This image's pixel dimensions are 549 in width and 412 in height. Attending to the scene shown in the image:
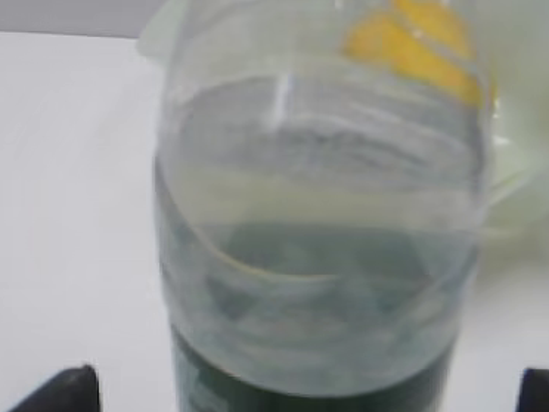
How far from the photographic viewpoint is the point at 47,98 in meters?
0.342

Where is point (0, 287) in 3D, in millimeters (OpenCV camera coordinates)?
(-90, 27, 240)

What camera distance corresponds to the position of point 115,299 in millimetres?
237

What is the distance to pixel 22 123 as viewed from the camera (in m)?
0.323

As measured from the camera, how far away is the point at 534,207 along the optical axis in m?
0.271

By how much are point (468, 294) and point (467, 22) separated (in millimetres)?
160

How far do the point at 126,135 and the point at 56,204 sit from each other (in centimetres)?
5.4

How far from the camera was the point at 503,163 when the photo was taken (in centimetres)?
30.5

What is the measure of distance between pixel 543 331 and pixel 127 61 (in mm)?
244

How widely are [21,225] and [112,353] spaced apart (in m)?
0.075

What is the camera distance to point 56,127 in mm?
321

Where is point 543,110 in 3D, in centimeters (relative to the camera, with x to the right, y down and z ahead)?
(11.3, -4.0, 30.6)

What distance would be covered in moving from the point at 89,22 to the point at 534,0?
0.233m

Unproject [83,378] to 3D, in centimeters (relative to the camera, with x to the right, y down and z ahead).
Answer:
(-2.9, 2.7, 11.2)

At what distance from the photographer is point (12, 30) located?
0.412 m

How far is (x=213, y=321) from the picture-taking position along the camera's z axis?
120mm

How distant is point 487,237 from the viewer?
26.8cm
